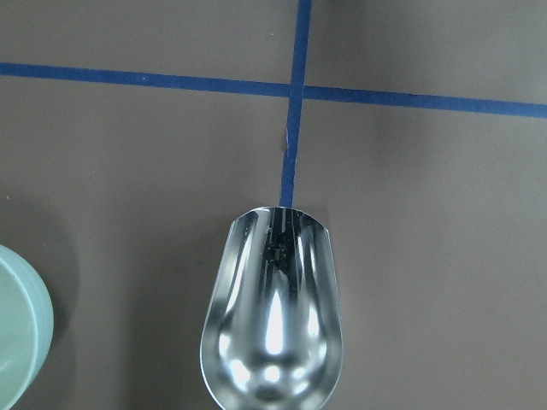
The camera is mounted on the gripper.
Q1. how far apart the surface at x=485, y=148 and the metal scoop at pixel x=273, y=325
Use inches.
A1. roughly 8.0 in

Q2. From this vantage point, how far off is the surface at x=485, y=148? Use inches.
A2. Looks like 11.6 in.

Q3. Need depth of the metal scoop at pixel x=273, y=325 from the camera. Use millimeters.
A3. 274 mm, roughly.

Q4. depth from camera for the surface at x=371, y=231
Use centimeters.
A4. 30.1 cm.

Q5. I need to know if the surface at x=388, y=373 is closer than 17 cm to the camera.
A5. No

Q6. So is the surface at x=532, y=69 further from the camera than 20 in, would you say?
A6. No

